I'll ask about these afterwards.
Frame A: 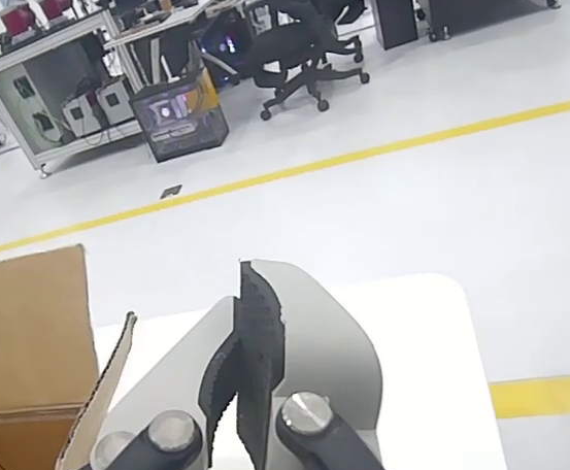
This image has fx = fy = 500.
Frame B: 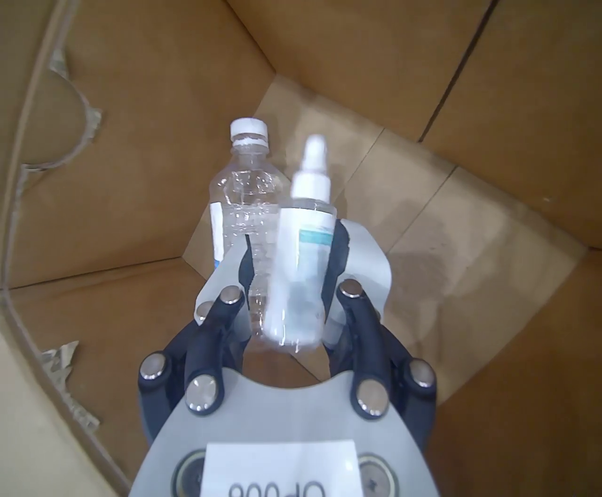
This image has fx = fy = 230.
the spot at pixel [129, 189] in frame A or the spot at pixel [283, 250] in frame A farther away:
The spot at pixel [129, 189] in frame A
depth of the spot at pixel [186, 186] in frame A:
276 centimetres
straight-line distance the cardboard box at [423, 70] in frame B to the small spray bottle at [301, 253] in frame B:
10 centimetres
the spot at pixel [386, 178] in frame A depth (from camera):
217 centimetres
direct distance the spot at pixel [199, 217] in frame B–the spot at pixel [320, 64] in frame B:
18 centimetres
